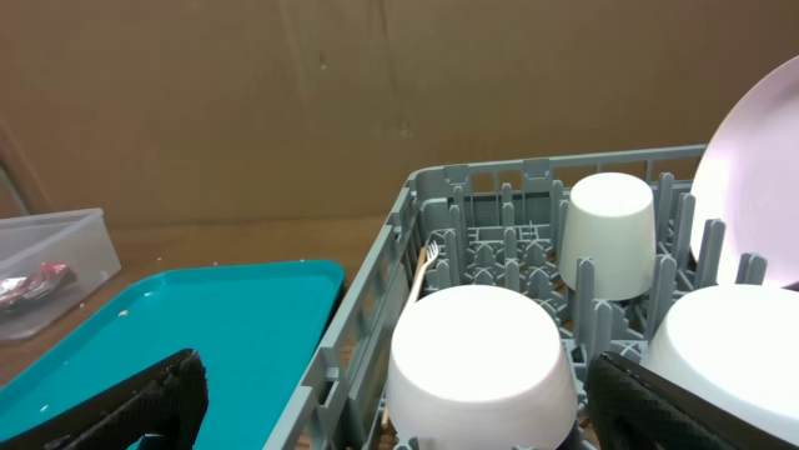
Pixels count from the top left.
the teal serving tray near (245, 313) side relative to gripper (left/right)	left
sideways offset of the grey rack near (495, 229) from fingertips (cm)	right by 12.0
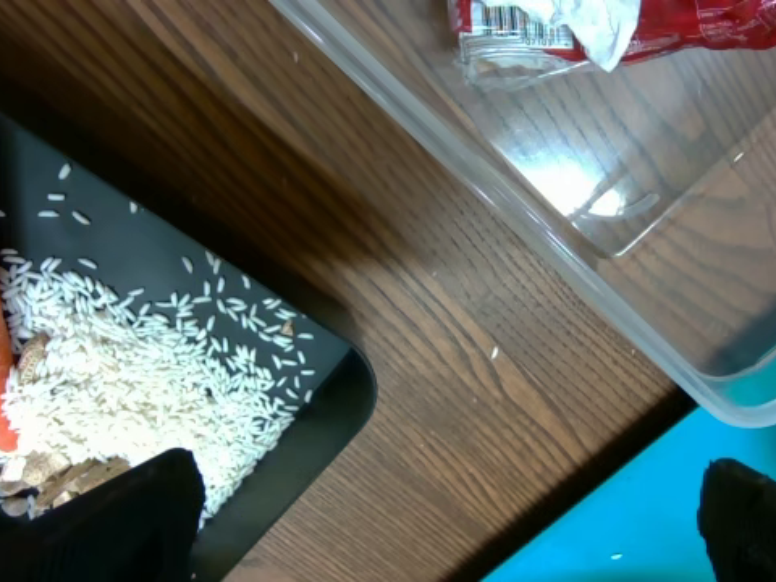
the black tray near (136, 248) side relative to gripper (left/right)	left
